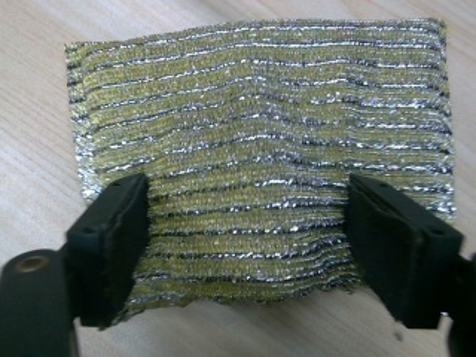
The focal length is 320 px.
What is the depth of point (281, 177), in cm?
8.6
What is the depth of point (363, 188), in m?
0.085
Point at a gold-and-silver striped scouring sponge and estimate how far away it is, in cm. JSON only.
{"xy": [246, 109], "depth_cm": 9.1}
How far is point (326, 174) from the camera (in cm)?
9.1
